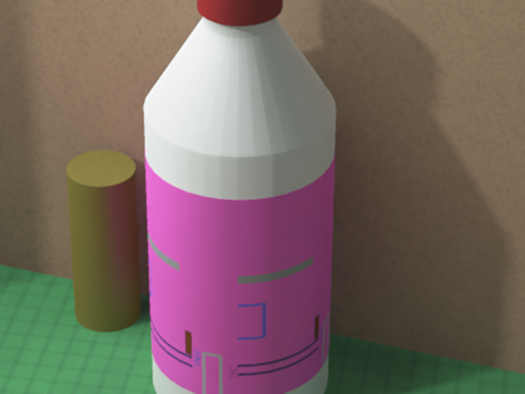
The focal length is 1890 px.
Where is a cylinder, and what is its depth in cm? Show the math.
Location: (104, 240)
Opposite edges: (100, 150), (107, 331)
Size in pixels = sqrt((107 - 100)**2 + (331 - 150)**2) = 181 px
Actual size ~ 7.5 cm
Distance = focal length * actual size / size in pixels = 1890 * 7.5 / 181 = 78.3 cm
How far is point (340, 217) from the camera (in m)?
0.738
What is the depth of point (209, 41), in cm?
65.4
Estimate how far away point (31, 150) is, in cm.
77.1
